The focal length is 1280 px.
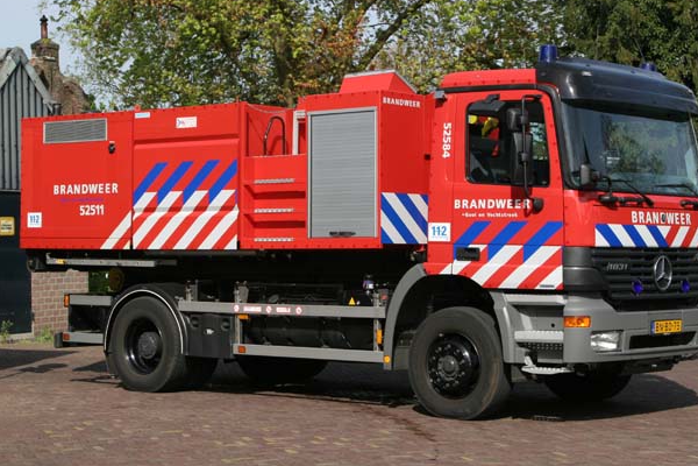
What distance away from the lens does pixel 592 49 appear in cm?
3454

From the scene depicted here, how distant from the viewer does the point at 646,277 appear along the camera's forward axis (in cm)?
1128

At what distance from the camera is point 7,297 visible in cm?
2311

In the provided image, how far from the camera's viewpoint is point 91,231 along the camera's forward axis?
14566 millimetres

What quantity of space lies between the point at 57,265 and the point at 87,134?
158 cm

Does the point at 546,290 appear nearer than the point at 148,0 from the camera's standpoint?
Yes

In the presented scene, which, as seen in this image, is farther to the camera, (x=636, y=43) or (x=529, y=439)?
(x=636, y=43)

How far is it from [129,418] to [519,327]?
362cm

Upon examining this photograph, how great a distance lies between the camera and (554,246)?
11009 millimetres

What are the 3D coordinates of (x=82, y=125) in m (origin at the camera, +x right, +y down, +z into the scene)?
(-3.07, -1.24, 14.77)

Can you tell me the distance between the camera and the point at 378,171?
39.2 feet

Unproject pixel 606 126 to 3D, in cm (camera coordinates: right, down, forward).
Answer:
(227, -94, 1126)

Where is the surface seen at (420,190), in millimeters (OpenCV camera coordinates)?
(673, -399, 12039)

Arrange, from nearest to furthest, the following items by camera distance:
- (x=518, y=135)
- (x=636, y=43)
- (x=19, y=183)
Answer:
(x=518, y=135) → (x=19, y=183) → (x=636, y=43)

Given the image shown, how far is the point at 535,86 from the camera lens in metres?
11.1

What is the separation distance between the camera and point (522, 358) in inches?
437

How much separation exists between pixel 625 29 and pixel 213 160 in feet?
75.6

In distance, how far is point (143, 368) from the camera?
46.7ft

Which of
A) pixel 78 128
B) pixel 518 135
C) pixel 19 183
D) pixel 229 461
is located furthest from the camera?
pixel 19 183

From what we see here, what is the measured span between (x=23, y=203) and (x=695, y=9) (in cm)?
2320

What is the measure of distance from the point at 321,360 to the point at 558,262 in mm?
3712

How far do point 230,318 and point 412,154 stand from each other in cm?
294

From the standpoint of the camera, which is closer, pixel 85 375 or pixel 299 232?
pixel 299 232
